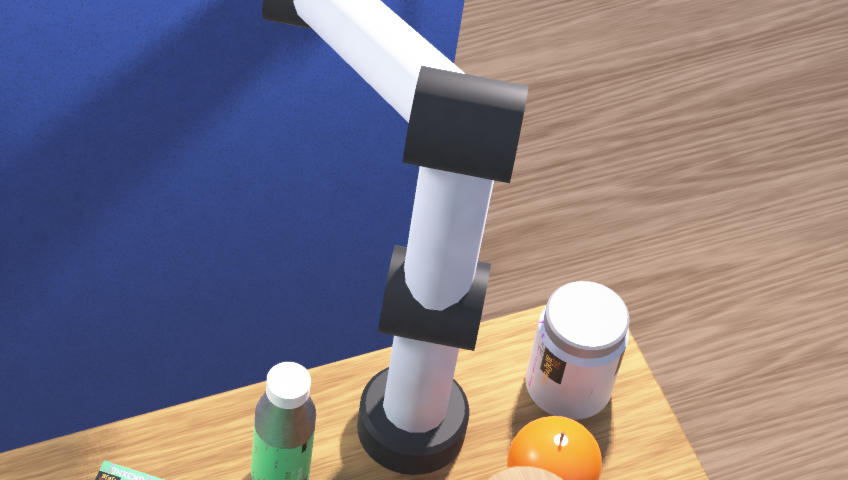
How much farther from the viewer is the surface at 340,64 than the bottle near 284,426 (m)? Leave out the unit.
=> 0.41
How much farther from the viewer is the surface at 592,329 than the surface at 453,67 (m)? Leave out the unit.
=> 0.21
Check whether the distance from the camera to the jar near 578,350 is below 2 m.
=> Yes.
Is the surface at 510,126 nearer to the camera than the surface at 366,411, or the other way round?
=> surface at 510,126
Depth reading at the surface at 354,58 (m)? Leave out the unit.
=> 1.45
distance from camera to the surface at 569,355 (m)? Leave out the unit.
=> 1.57
